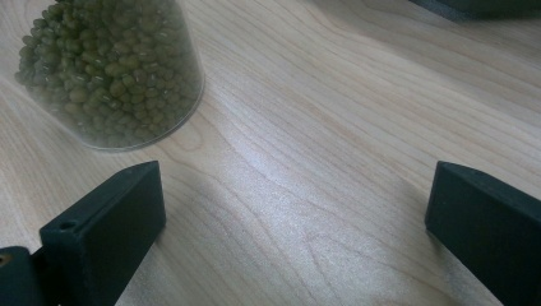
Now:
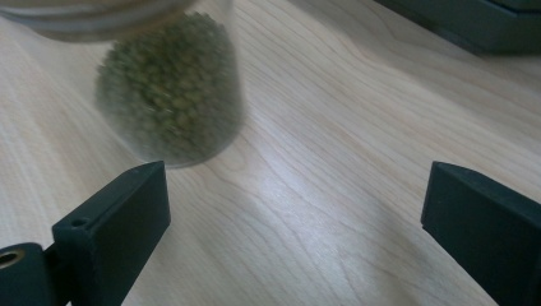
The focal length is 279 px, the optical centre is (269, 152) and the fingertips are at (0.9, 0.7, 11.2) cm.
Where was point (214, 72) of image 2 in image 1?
[154, 34]
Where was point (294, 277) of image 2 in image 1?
[255, 264]
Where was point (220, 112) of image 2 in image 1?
[165, 82]
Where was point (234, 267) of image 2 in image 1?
[187, 256]
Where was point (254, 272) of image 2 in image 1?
[210, 261]
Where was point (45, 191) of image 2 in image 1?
out of view
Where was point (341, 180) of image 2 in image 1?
[308, 155]
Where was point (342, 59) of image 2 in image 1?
[310, 29]
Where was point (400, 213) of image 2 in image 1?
[374, 188]
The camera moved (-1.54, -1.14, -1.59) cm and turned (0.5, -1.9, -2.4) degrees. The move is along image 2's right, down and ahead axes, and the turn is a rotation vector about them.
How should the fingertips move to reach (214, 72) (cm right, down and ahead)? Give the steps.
In image 1: (154, 34)
Lens distortion: small
Without the rotation = (154, 34) rotated by (-0.5, 1.9, 2.4) degrees = (170, 34)
Disparity in x = 170 - 214 = -44 px
Pixels from centre = 170 - 269 = -99 px
Depth = (focal length · move right - pixels from centre · move ahead) / disparity = (279 · (-1.54) - (-99) · (-1.59)) / (-44) = (-429.66 - 157.41) / (-44) = -587.07 / (-44) = 13.3 cm
Right of the camera = (x - centre x) · depth / focal length = (214 - 269) · 13.3 / 279 = -2.6 cm
Down from the camera = (y - centre y) · depth / focal length = (72 - 152) · 13.3 / 279 = -3.8 cm
Offset = (right, down, depth) - fingertips = (-2.6, -3.8, 13.3) - (0.9, 0.7, 11.2) = (-3.5, -4.5, 2.1) cm
If I closed now, would that point be between the fingertips? no
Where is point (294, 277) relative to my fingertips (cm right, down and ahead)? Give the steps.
In image 1: (255, 264)
Lens distortion: small
Without the rotation = (255, 264) rotated by (-0.5, 1.9, 2.4) degrees = (259, 266)
Disparity in x = 259 - 294 = -35 px
Pixels from centre = 259 - 269 = -10 px
Depth = (focal length · move right - pixels from centre · move ahead) / disparity = (279 · (-1.54) - (-10) · (-1.59)) / (-35) = (-429.66 - 15.9) / (-35) = -445.56 / (-35) = 12.7 cm
Right of the camera = (x - centre x) · depth / focal length = (294 - 269) · 12.7 / 279 = 1.1 cm
Down from the camera = (y - centre y) · depth / focal length = (277 - 152) · 12.7 / 279 = 5.7 cm
Offset = (right, down, depth) - fingertips = (1.1, 5.7, 12.7) - (0.9, 0.7, 11.2) = (0.2, 5.0, 1.5) cm
If I closed now, would that point be between the fingertips? no
